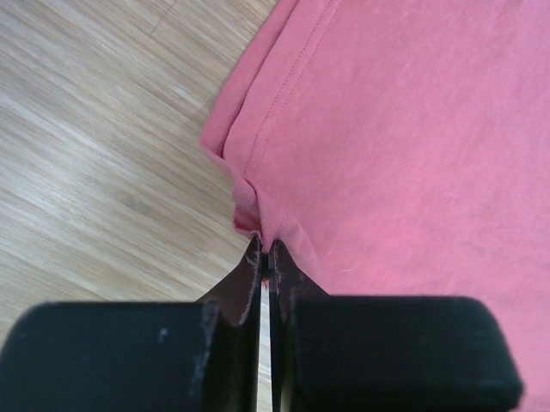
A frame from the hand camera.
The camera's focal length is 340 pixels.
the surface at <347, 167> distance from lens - 204 mm
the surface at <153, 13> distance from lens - 170 mm
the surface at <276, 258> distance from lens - 120 mm
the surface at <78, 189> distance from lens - 173 mm
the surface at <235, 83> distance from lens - 182 mm
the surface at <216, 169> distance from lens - 188 mm
